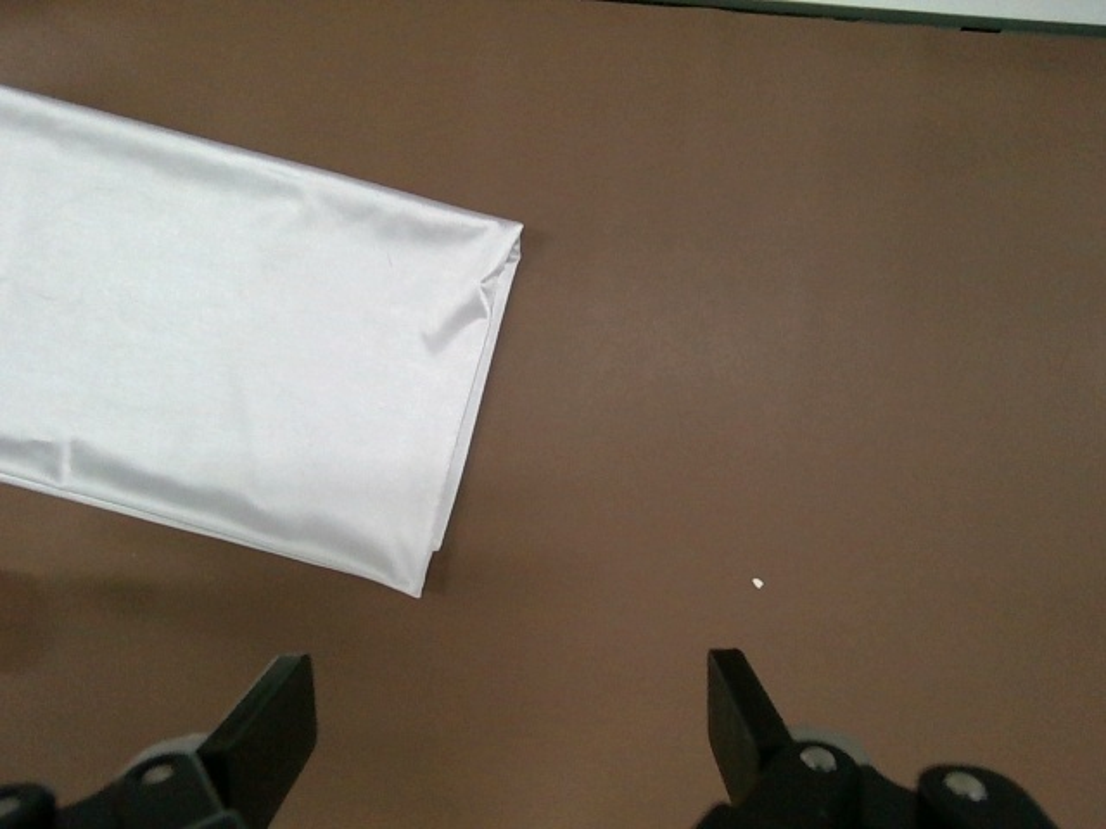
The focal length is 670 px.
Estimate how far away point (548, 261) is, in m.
0.608
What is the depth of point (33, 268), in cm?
60.9
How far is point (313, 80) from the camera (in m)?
0.608
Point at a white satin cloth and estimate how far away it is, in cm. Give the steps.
Pixel: (247, 337)
Endpoints: (166, 523), (263, 158)
Apparent size = √((263 - 166)² + (523 - 158)²) = 378 px
True size ≈ 34.5 cm
Distance from the camera = focal length · true size / apparent size = 670 · 34.5 / 378 = 61.2 cm
